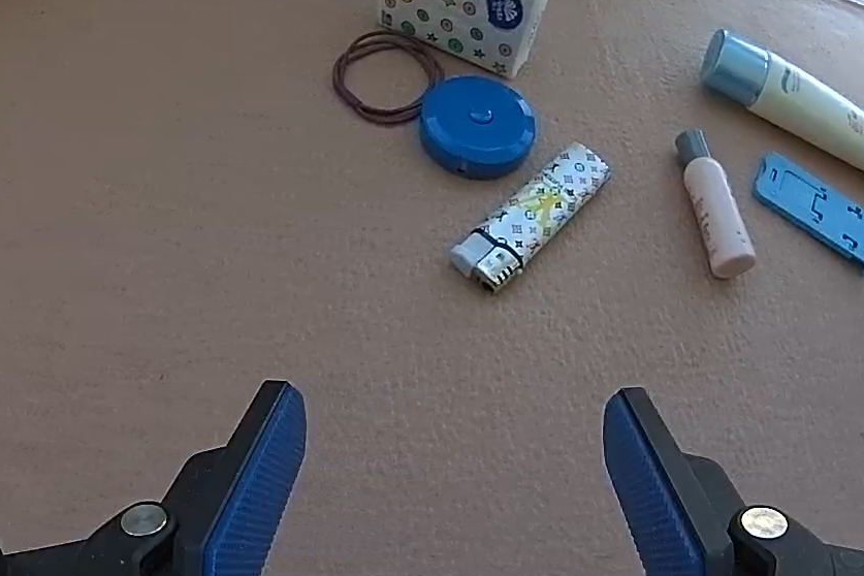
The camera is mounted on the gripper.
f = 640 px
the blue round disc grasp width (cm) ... 5
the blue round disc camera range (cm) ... 26
